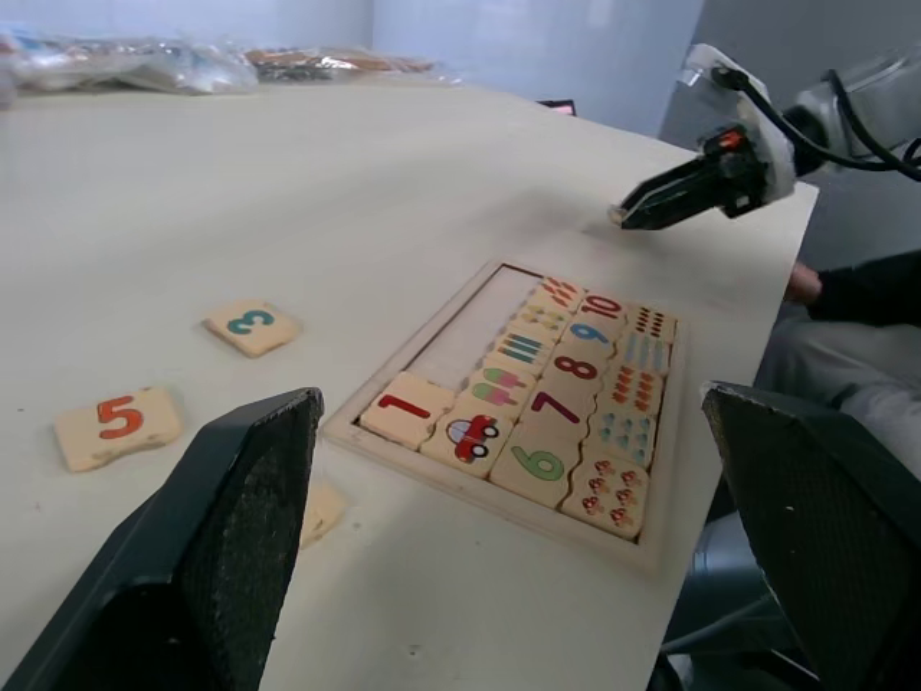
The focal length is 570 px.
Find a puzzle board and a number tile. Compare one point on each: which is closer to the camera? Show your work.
Puzzle board: at (533, 399), depth ≈ 25.2 cm
Number tile: at (138, 421), depth ≈ 20.3 cm
Compare the depths: 20.3 < 25.2
Answer: number tile
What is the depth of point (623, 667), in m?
0.162
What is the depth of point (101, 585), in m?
0.054
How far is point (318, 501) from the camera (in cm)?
18.8
